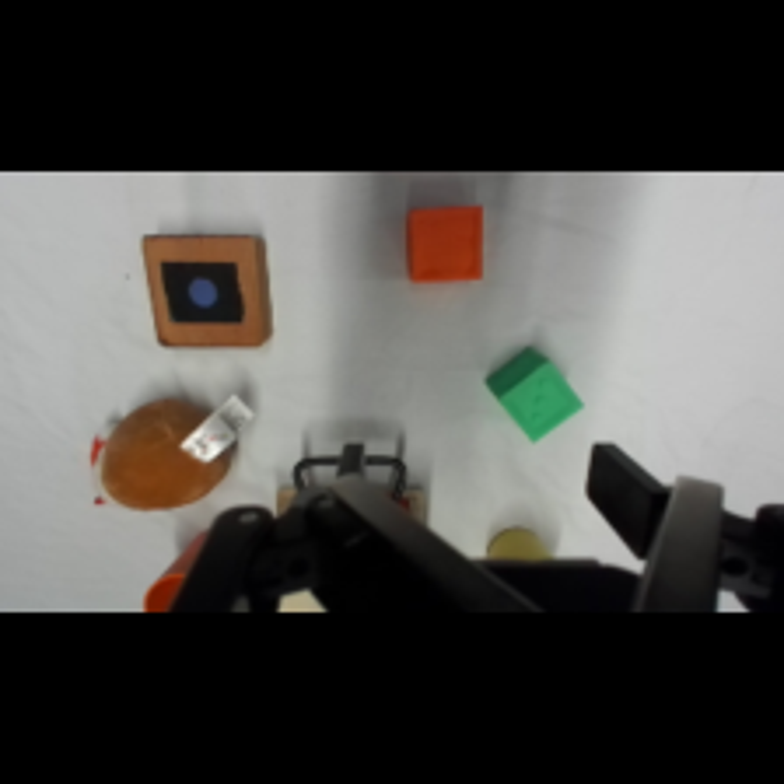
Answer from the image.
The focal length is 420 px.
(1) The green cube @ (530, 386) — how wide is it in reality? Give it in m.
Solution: Best guess: 0.054 meters.
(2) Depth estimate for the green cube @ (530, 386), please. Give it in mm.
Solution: It's about 372 millimeters away.
